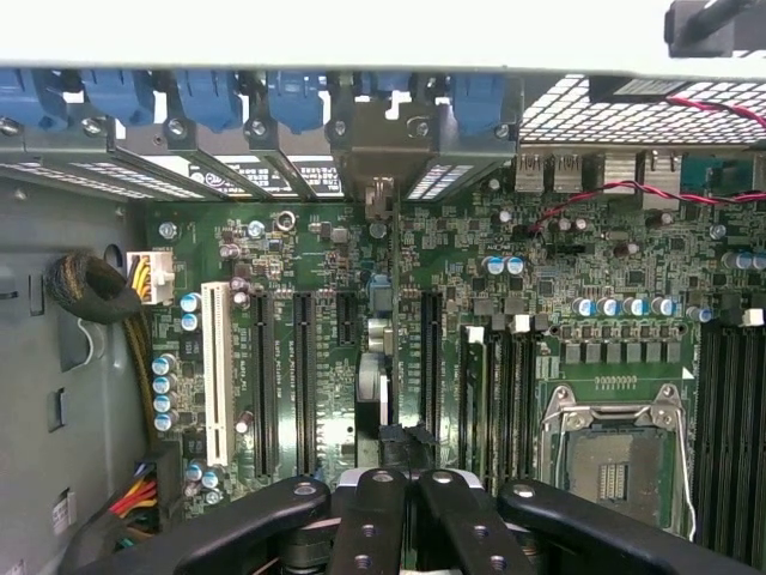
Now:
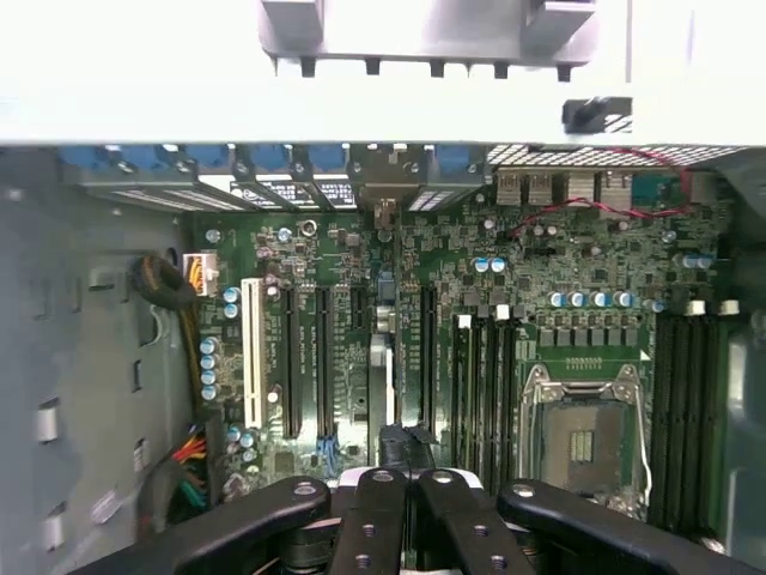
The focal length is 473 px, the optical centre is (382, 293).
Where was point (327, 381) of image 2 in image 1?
[308, 406]
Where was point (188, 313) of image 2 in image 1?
[136, 324]
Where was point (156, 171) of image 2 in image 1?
[50, 132]
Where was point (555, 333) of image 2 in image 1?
[583, 348]
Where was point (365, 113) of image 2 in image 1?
[350, 19]
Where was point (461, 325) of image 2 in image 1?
[471, 339]
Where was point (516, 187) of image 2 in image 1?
[538, 171]
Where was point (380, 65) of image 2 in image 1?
hidden
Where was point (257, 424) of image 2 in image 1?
[223, 461]
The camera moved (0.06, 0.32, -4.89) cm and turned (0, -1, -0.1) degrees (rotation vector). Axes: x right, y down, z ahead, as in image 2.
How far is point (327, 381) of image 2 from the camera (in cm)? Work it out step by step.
In image 1: (308, 406)
Lens distortion: small
Without the rotation = (308, 406) rotated by (0, 1, 0.1) degrees = (316, 406)
Parallax in y = 406 - 381 = 25 px
Pixels from centre = 406 - 293 = 113 px
Depth = (focal length × move down - pixels from centre × move ahead) / parallax = (473 × 0.32 - 113 × (-4.89)) / 25 = (151.36 - (-552.57)) / 25 = 703.93 / 25 = 28.2 cm
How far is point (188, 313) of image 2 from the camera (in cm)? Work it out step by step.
In image 1: (136, 324)
Lens distortion: small
Without the rotation = (136, 324) rotated by (0, 1, 0.1) degrees = (146, 323)
Parallax in x = 146 - 188 = -42 px
Pixels from centre = 146 - 382 = -236 px
Depth = (focal length × move right - pixels from centre × move ahead) / parallax = (473 × 0.06 - (-236) × (-4.89)) / (-42) = (28.38 - 1154.04) / (-42) = -1125.66 / (-42) = 26.8 cm
